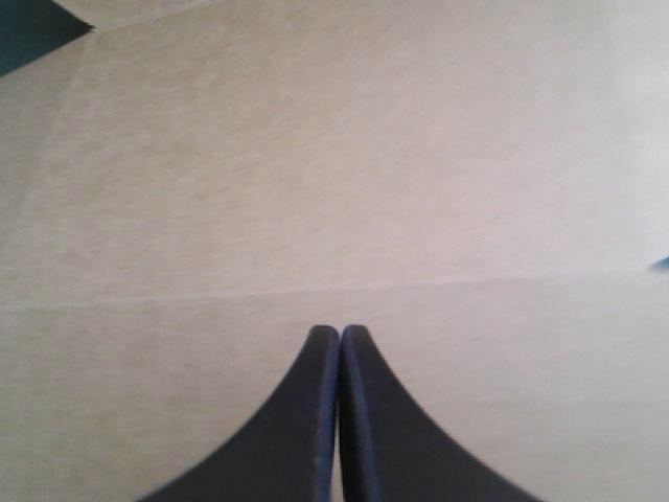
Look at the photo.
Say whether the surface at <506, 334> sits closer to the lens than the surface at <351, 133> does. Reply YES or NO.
YES
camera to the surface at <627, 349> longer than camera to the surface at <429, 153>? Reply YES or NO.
NO
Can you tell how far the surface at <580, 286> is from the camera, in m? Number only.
0.243
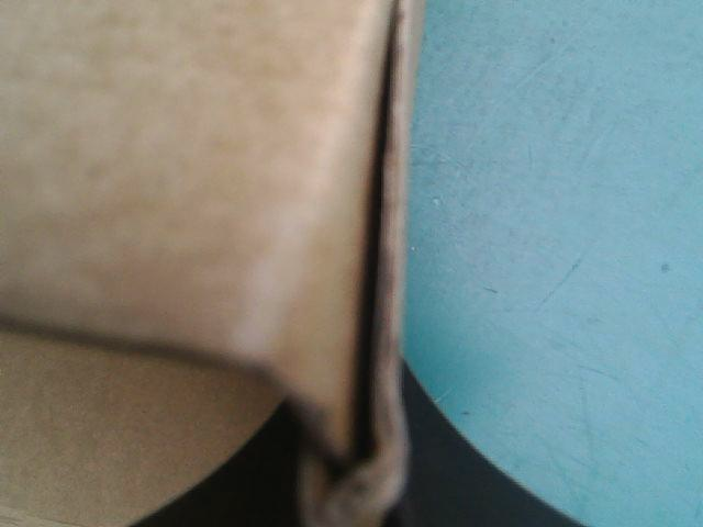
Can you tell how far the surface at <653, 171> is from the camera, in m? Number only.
0.243
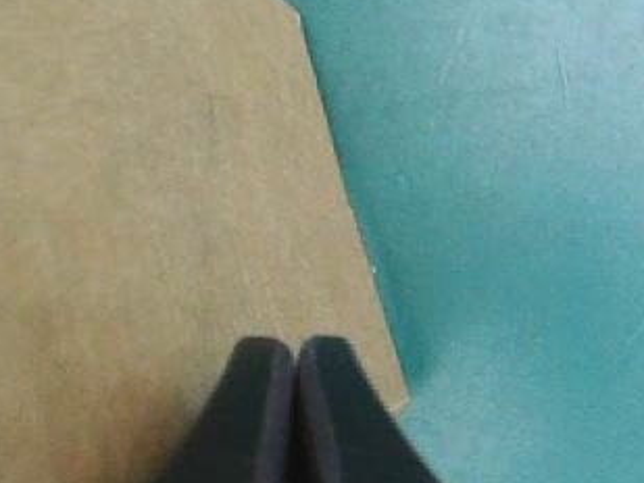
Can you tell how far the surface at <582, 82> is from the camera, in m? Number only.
0.250
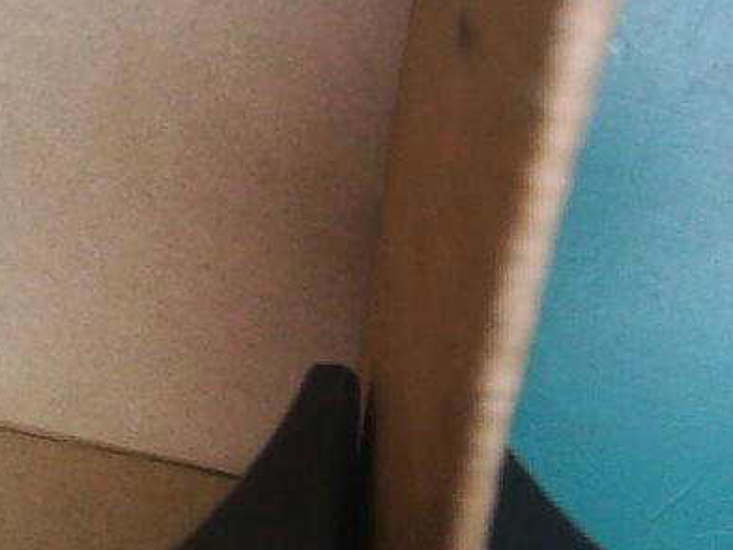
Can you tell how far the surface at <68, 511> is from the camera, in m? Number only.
0.180
